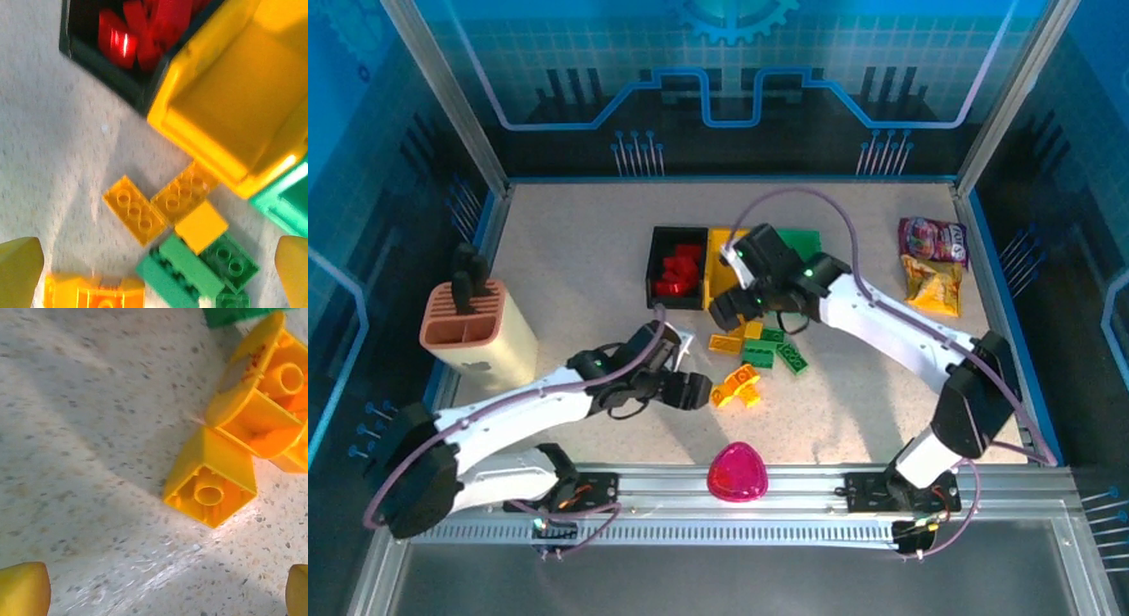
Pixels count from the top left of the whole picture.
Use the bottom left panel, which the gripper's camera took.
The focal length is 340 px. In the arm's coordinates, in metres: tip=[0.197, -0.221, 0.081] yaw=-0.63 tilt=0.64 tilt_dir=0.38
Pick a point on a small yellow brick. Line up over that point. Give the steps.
Small yellow brick: at (210, 480)
Going straight down, the gripper lands at: (112, 538)
Offset right in the image ≈ 0.039 m
Offset up in the image ≈ 0.027 m
Image right, in the arm's axes = (cos(yaw), sin(yaw)) = (cos(-0.63), sin(-0.63)) = (0.808, -0.589)
Image up, in the arm's axes = (-sin(yaw), cos(yaw)) = (0.589, 0.808)
Move = offset right × image right + offset up × image up = 0.039 × (0.808, -0.589) + 0.027 × (0.589, 0.808) = (0.047, -0.001) m
New position = tip + move = (0.197, -0.221) + (0.047, -0.001) = (0.244, -0.222) m
Distance to move = √(0.047² + (-0.001)²) = 0.047 m
Lined up to begin with (within 0.02 m)? 0.047 ≥ 0.02, so no
